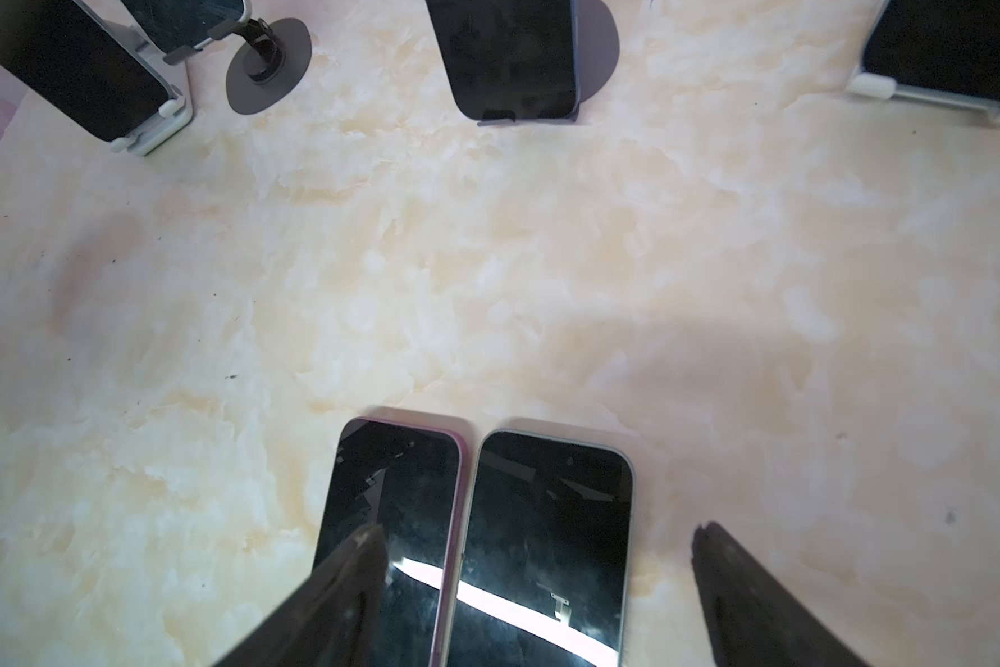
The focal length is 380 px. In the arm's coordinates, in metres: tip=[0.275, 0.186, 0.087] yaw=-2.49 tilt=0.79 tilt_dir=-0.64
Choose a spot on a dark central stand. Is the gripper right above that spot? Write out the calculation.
Dark central stand: pixel (601, 40)
Where the gripper would land: (576, 506)
Gap right in the picture ≈ 0.023 m
Gap up in the picture ≈ 0.239 m
Picture right, in the arm's axes = (cos(yaw), sin(yaw)) = (cos(-2.49), sin(-2.49)) = (-0.795, -0.606)
Picture up, in the arm's axes = (-sin(yaw), cos(yaw)) = (0.606, -0.795)
Move = gap right * picture right + gap up * picture up = 0.023 * (-0.795, -0.606) + 0.239 * (0.606, -0.795) = (0.127, -0.204) m
New position = tip + move = (0.275, 0.186) + (0.127, -0.204) = (0.402, -0.018) m
Distance to move = sqrt(0.127^2 + (-0.204)^2) = 0.240 m
Lined up (within 0.02 m)? 0.240 >= 0.02, so no
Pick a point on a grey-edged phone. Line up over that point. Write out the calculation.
Grey-edged phone: pixel (552, 519)
Where the gripper would land: (576, 506)
Gap right in the picture ≈ -0.011 m
Gap up in the picture ≈ -0.004 m
Picture right, in the arm's axes = (cos(yaw), sin(yaw)) = (cos(-2.49), sin(-2.49)) = (-0.795, -0.606)
Picture up, in the arm's axes = (-sin(yaw), cos(yaw)) = (0.606, -0.795)
Move = gap right * picture right + gap up * picture up = -0.011 * (-0.795, -0.606) + (-0.004) * (0.606, -0.795) = (0.006, 0.010) m
New position = tip + move = (0.275, 0.186) + (0.006, 0.010) = (0.281, 0.196) m
Distance to move = sqrt(0.006^2 + 0.010^2) = 0.012 m
Already lined up (within 0.02 m)? 0.012 < 0.02, so yes
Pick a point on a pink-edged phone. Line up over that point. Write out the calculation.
Pink-edged phone: pixel (397, 507)
Where the gripper would land: (576, 506)
Gap right in the picture ≈ -0.085 m
Gap up in the picture ≈ -0.002 m
Picture right, in the arm's axes = (cos(yaw), sin(yaw)) = (cos(-2.49), sin(-2.49)) = (-0.795, -0.606)
Picture up, in the arm's axes = (-sin(yaw), cos(yaw)) = (0.606, -0.795)
Move = gap right * picture right + gap up * picture up = -0.085 * (-0.795, -0.606) + (-0.002) * (0.606, -0.795) = (0.066, 0.053) m
New position = tip + move = (0.275, 0.186) + (0.066, 0.053) = (0.341, 0.239) m
Distance to move = sqrt(0.066^2 + 0.053^2) = 0.085 m
Already lined up (within 0.02 m)? 0.085 >= 0.02, so no
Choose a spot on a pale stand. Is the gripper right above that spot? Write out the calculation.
Pale stand: pixel (869, 85)
Where the gripper would land: (576, 506)
Gap right in the picture ≈ 0.131 m
Gap up in the picture ≈ 0.158 m
Picture right, in the arm's axes = (cos(yaw), sin(yaw)) = (cos(-2.49), sin(-2.49)) = (-0.795, -0.606)
Picture up, in the arm's axes = (-sin(yaw), cos(yaw)) = (0.606, -0.795)
Move = gap right * picture right + gap up * picture up = 0.131 * (-0.795, -0.606) + 0.158 * (0.606, -0.795) = (-0.008, -0.205) m
New position = tip + move = (0.275, 0.186) + (-0.008, -0.205) = (0.267, -0.019) m
Distance to move = sqrt((-0.008)^2 + (-0.205)^2) = 0.205 m
Lined up (within 0.02 m)? 0.205 >= 0.02, so no
